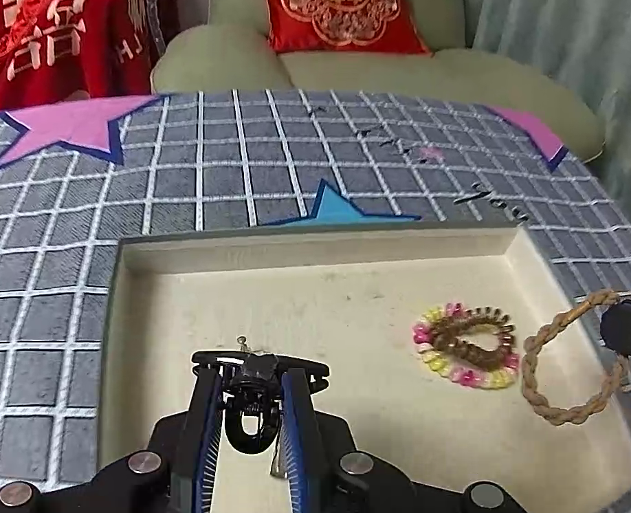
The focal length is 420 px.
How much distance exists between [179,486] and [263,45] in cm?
93.5

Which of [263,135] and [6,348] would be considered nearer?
[6,348]

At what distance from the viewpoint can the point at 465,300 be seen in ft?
0.927

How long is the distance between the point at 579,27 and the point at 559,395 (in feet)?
3.475

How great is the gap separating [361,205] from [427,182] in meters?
0.084

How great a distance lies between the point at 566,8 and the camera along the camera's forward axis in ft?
2.777

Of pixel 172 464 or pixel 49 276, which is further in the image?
pixel 49 276

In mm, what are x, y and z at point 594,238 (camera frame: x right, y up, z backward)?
(295, 21, -376)

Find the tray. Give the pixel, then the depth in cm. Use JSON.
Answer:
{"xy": [530, 250], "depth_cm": 29.3}

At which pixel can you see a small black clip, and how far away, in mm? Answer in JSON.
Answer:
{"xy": [249, 388], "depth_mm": 126}

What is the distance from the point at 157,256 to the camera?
0.808ft

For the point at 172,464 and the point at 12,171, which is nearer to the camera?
the point at 172,464

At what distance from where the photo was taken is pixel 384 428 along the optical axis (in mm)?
209

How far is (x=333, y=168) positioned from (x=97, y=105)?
0.282m

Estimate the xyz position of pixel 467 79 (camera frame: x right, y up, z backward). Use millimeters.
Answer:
(373, 419, -908)

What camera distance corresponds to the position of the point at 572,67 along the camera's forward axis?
90.5 cm

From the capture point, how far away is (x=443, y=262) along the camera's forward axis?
0.306 metres

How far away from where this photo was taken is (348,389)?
0.222m

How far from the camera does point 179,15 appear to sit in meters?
1.315
